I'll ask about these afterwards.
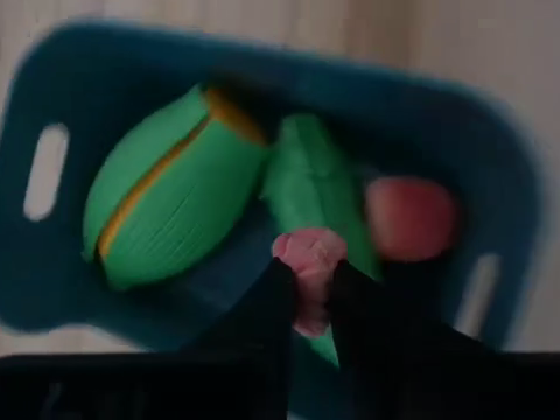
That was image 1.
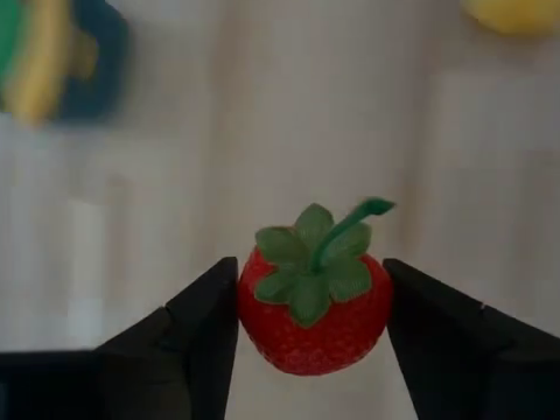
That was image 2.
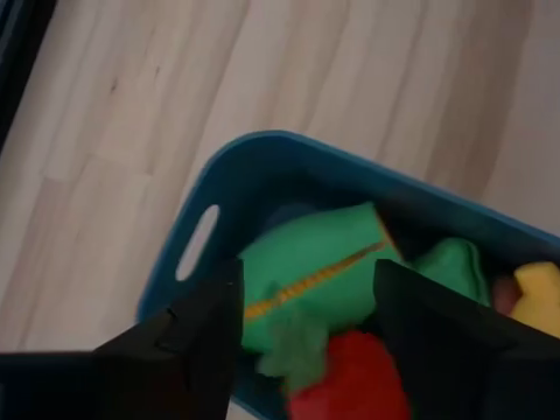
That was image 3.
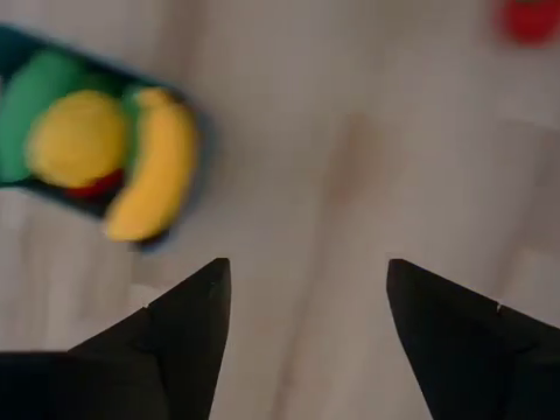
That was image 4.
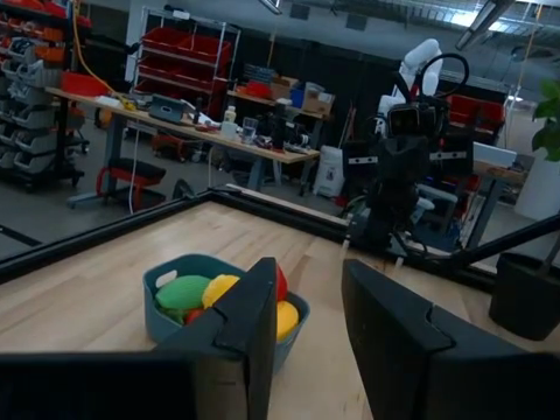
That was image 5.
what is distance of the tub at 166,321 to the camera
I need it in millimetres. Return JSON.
{"value_mm": 340}
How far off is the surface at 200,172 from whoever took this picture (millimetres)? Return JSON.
{"value_mm": 3943}
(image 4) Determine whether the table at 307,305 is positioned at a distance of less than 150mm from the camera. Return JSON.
{"value": false}
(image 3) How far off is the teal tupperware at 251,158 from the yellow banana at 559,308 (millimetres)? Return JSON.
{"value_mm": 115}
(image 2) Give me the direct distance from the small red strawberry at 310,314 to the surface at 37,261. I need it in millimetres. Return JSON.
{"value_mm": 327}
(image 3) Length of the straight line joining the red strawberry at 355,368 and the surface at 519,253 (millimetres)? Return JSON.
{"value_mm": 70}
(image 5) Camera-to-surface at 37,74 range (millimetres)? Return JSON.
{"value_mm": 2504}
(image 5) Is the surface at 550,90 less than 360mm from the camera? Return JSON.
{"value": false}
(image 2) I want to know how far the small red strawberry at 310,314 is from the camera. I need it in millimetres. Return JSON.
{"value_mm": 80}
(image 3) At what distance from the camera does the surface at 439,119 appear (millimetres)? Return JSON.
{"value_mm": 182}
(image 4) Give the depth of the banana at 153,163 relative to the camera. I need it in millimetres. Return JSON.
{"value_mm": 210}
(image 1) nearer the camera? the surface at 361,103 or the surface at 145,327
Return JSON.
{"value": "surface at 361,103"}
